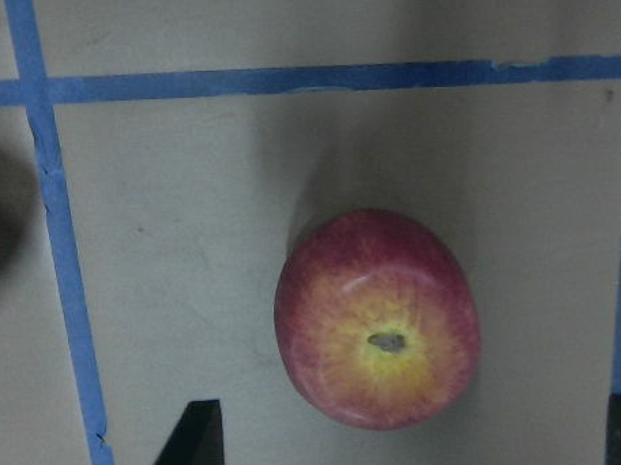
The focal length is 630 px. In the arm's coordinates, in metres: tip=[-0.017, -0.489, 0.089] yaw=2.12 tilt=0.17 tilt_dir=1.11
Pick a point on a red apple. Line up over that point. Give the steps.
Red apple: at (377, 317)
Spot straight below the gripper: (385, 316)
Gap right in the image ≈ -0.002 m
Gap up in the image ≈ 0.000 m
Image right, in the arm's axes = (cos(yaw), sin(yaw)) = (cos(2.12), sin(2.12)) = (-0.522, 0.853)
Image up, in the arm's axes = (-sin(yaw), cos(yaw)) = (-0.853, -0.522)
Move = gap right · image right + gap up · image up = -0.002 · (-0.522, 0.853) + 0.000 · (-0.853, -0.522) = (0.001, -0.002) m
Target = tip + move = (-0.017, -0.489) + (0.001, -0.002) = (-0.016, -0.491) m
Distance to move = √(0.001² + (-0.002)²) = 0.002 m
Already lined up (within 0.02 m)? 0.002 < 0.02, so yes
